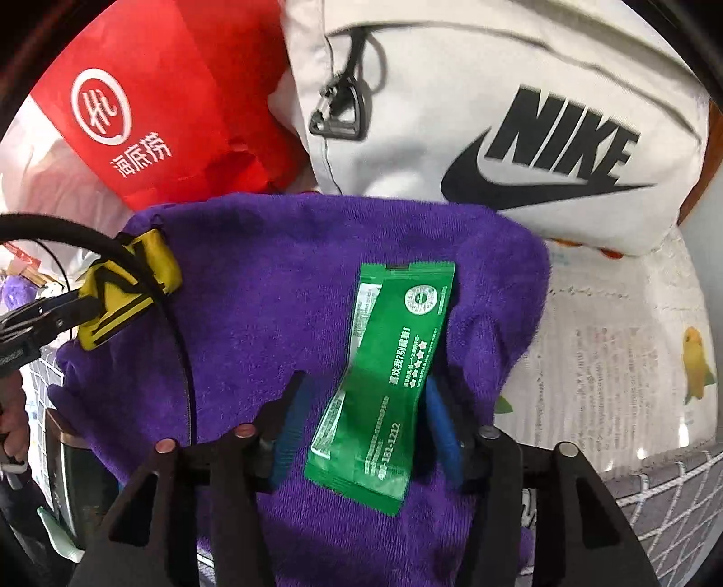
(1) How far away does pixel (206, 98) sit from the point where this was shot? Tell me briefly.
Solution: 0.111 m or so.
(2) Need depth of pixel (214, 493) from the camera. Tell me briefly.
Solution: Maybe 0.050 m.
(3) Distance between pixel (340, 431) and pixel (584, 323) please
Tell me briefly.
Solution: Roughly 0.157 m in a straight line.
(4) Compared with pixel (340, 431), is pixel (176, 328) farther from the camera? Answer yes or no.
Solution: yes
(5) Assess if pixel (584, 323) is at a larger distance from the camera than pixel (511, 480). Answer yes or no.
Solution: yes
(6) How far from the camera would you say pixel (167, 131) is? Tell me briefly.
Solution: Depth: 0.127 m.
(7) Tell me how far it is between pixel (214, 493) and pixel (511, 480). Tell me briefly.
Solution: Estimated: 0.075 m.
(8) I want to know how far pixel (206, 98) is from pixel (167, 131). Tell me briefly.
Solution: About 0.046 m apart.
